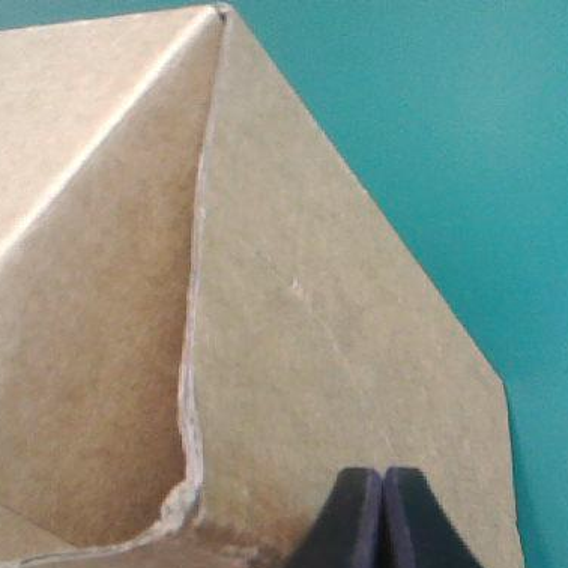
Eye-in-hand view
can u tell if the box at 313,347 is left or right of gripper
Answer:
Left, no doubt.
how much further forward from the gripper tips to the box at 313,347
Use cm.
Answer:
3.5 cm forward.
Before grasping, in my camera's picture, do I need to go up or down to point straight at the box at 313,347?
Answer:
Up, in the camera frame.
